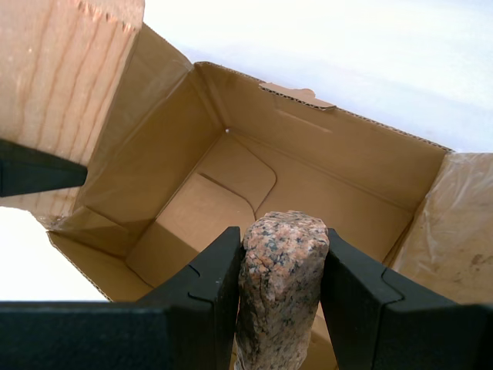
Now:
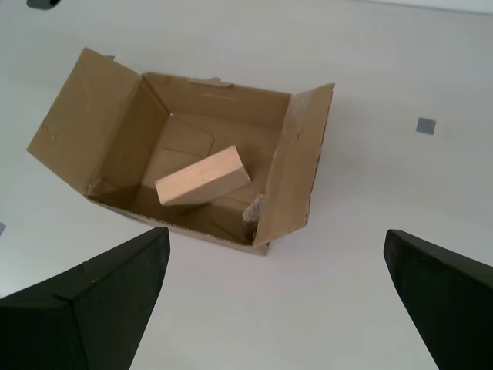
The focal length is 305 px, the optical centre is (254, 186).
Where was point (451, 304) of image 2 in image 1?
on the gripper
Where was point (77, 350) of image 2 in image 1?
on the gripper
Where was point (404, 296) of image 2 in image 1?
on the gripper
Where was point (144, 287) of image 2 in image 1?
on the gripper
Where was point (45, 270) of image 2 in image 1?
out of view
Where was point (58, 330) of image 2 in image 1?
on the gripper
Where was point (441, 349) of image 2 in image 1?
on the gripper
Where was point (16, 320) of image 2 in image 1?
on the gripper
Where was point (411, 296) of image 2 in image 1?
on the gripper
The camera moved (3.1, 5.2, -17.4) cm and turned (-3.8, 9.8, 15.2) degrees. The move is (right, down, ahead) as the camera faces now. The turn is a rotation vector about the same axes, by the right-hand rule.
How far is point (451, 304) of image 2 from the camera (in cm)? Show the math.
In image 1: it moves with the camera, so can't triangulate
Depth ≈ 7.7 cm
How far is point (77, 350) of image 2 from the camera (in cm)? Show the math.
In image 1: it moves with the camera, so can't triangulate
Depth ≈ 6.1 cm
